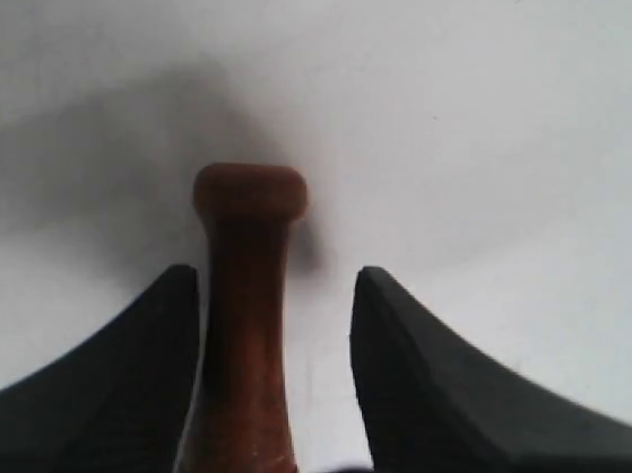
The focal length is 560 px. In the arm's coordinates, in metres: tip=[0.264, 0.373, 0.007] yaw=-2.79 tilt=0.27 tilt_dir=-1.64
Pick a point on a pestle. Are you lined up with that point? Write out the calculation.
Pestle: at (245, 271)
Where the gripper would land: (276, 335)
Offset right in the picture ≈ -0.007 m
Offset up in the picture ≈ 0.015 m
Picture right, in the arm's axes = (cos(yaw), sin(yaw)) = (cos(-2.79), sin(-2.79)) = (-0.939, -0.344)
Picture up, in the arm's axes = (-sin(yaw), cos(yaw)) = (0.344, -0.939)
Move = offset right × picture right + offset up × picture up = -0.007 × (-0.939, -0.344) + 0.015 × (0.344, -0.939) = (0.012, -0.012) m
Target = tip + move = (0.264, 0.373) + (0.012, -0.012) = (0.276, 0.361) m
Length of the move = √(0.012² + (-0.012)²) = 0.017 m
Lined up (within 0.02 m)? 0.017 < 0.02, so yes
